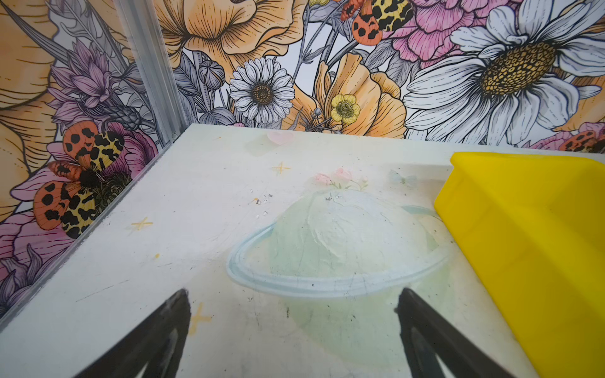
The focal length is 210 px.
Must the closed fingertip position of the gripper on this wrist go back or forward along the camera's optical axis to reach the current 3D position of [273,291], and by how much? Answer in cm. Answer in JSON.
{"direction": "forward", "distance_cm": 10.9}

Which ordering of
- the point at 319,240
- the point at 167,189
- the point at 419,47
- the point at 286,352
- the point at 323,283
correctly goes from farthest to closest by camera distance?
the point at 419,47, the point at 167,189, the point at 319,240, the point at 323,283, the point at 286,352

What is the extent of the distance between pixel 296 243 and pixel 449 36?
394 millimetres

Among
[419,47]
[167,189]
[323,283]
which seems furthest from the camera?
[419,47]

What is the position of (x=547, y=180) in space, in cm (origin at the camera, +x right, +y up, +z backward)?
(31.5, 0.3, -26.6)

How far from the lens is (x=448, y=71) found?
1.235ft

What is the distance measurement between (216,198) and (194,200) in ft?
0.09

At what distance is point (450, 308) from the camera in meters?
0.20

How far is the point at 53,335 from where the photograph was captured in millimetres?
170

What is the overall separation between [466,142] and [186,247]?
55.4 cm

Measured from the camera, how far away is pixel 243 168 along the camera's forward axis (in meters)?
0.34

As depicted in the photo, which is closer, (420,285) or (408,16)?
(420,285)

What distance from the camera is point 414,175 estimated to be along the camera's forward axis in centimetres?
34.7

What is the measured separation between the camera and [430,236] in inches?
10.13

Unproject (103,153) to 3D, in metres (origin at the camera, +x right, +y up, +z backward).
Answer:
(-0.288, 0.040, -0.316)

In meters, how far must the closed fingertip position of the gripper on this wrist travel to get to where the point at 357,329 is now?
0.12

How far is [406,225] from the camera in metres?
0.27

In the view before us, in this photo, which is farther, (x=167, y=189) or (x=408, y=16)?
(x=408, y=16)

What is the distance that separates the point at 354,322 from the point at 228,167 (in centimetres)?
26.3

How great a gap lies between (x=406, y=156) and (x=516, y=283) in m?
0.24

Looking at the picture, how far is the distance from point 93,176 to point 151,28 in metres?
0.25

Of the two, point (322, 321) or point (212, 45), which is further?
point (212, 45)

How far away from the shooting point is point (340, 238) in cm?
25.1

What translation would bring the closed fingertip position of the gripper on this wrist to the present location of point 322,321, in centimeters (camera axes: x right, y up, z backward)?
(2.4, -6.3, -9.2)

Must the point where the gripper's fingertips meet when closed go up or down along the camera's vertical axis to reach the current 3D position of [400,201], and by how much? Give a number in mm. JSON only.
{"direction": "up", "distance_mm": 26}

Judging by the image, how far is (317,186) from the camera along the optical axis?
1.041 feet

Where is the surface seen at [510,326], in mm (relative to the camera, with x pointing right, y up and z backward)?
(186, -117, -184)
